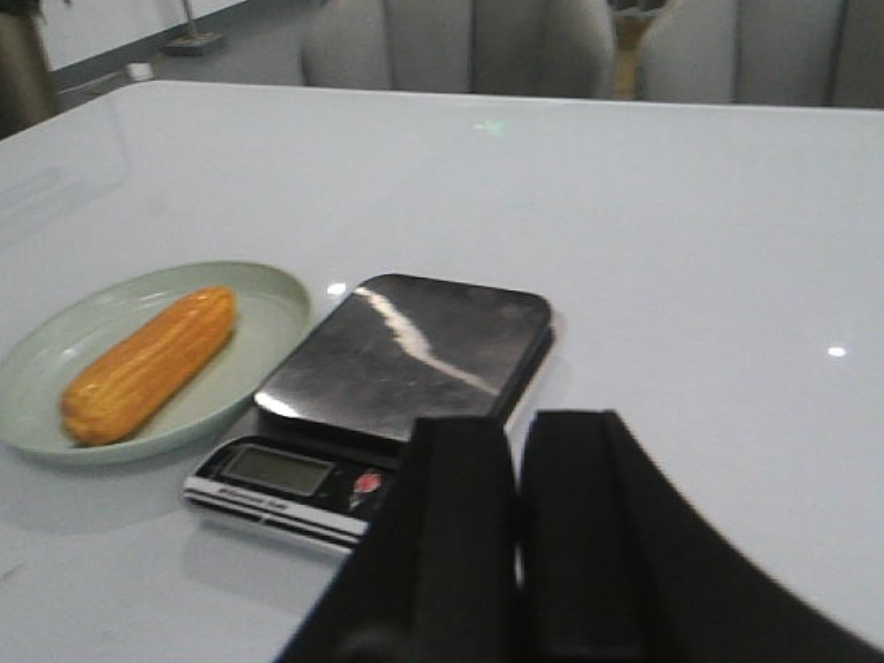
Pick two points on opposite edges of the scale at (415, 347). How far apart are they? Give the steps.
Actual span ≈ 20.1 cm
Edges: (250, 528), (499, 289)
Span in pixels = √((499 - 250)² + (528 - 289)²) = 345 px
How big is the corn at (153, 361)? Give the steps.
Actual span ≈ 12.8 cm
Edges: (71, 432), (233, 294)
Span in pixels = √((233 - 71)² + (432 - 294)²) = 213 px
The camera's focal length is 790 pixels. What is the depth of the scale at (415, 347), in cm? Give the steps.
Depth = focal length · actual span / span in pixels = 790 · 20.1 / 345 = 46.0 cm
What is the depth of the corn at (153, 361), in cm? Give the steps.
Depth = focal length · actual span / span in pixels = 790 · 12.8 / 213 = 47.5 cm
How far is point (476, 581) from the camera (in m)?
0.074
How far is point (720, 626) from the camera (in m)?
0.065
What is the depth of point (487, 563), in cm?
7.7
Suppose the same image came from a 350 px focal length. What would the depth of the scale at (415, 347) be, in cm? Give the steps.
Depth = focal length · actual span / span in pixels = 350 · 20.1 / 345 = 20.4 cm
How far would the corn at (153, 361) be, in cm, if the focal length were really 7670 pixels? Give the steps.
Depth = focal length · actual span / span in pixels = 7670 · 12.8 / 213 = 460.9 cm
